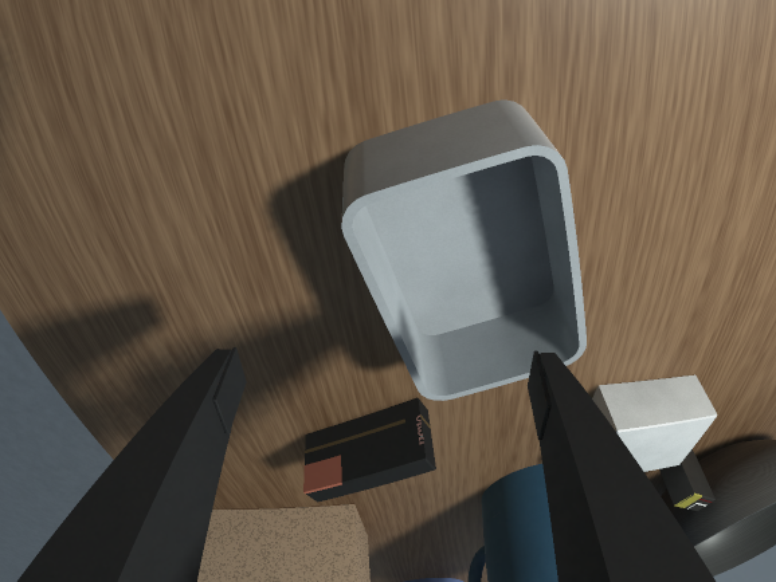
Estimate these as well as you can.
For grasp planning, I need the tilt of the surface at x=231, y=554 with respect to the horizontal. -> ~90 deg
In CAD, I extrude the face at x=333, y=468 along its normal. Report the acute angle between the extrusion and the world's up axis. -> ~90 deg
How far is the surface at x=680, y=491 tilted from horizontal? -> ~89 deg
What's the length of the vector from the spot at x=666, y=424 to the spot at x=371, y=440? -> ~0.154 meters
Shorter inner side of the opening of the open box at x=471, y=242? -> ~0.060 meters
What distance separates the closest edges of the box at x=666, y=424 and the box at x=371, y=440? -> ~0.092 meters
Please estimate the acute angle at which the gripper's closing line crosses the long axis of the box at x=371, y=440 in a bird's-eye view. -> ~24 deg
